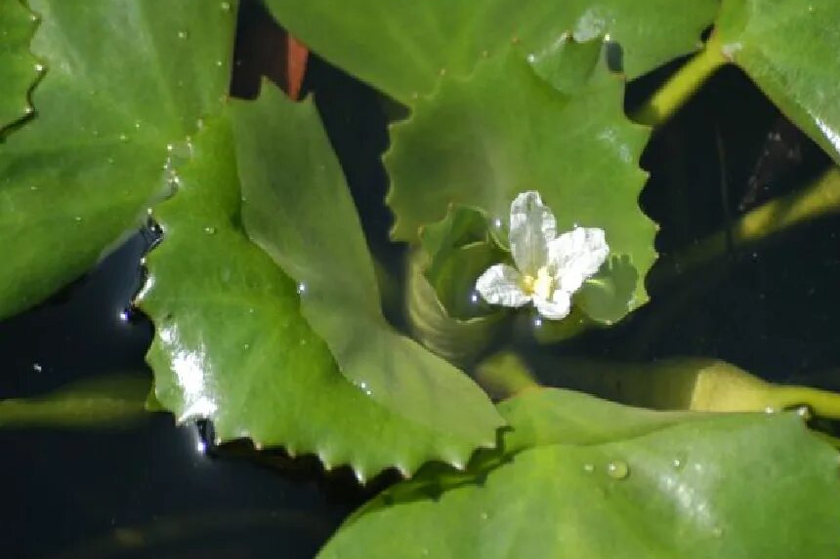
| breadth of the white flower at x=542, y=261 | 1.3 cm |
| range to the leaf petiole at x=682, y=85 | 24.0 cm |
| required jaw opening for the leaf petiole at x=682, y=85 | 0.4 cm |
